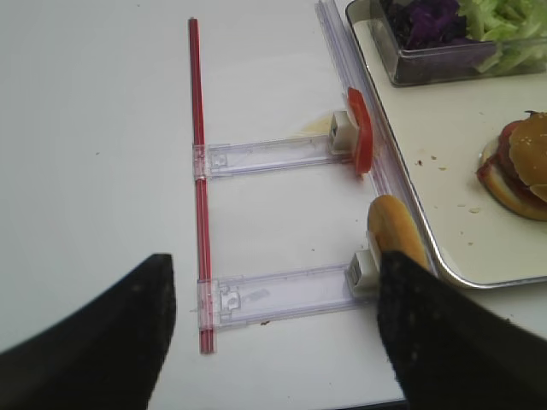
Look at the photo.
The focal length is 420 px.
Can you tell me whether the pale flat bun disc at (395, 225) or the point at (323, 326) is closer to the camera? The pale flat bun disc at (395, 225)
Does the point at (242, 27) fall at a range of less than 30 cm from the camera? No
Is it the point at (491, 203) or the point at (310, 362) that's farther from the camera? The point at (491, 203)
